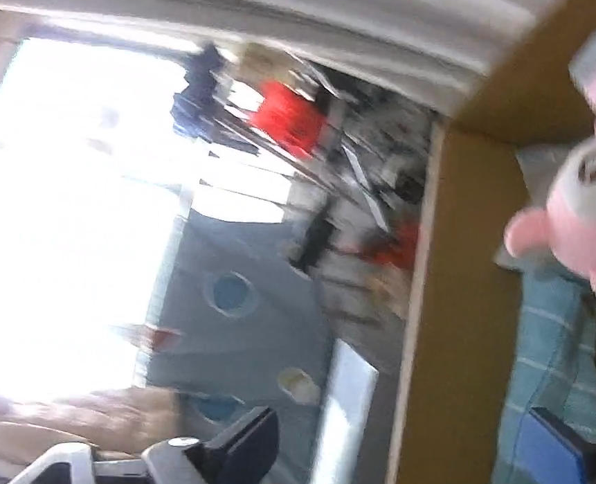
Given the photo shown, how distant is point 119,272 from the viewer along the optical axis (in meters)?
2.591

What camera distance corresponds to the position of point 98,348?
8.111 ft

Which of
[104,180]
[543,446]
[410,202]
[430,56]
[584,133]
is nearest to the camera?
[543,446]

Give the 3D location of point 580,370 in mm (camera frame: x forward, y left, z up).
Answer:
(263, -164, -74)

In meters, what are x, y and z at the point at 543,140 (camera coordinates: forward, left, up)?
(0.372, -0.190, 0.085)

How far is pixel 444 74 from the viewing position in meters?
1.515

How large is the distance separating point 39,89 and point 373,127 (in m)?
2.153

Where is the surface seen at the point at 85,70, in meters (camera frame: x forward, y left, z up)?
(2.839, 1.317, 1.049)

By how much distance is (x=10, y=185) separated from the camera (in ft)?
8.561

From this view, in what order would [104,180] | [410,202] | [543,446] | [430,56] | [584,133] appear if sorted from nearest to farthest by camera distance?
[543,446], [584,133], [430,56], [410,202], [104,180]

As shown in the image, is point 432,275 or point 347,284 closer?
point 432,275

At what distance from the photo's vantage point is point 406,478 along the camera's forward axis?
291 millimetres

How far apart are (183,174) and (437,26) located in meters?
1.695

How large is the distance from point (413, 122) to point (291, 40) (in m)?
0.588

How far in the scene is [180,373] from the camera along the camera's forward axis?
90.08 inches

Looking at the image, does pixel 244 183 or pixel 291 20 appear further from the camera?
pixel 244 183

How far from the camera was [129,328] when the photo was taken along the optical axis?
2.526 metres

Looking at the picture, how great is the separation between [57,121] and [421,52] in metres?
2.180

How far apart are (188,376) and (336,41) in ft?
5.148

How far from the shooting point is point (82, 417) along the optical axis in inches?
74.75

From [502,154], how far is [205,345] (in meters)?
2.117

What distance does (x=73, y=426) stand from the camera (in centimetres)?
183.8

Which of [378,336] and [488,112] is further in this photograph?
[378,336]
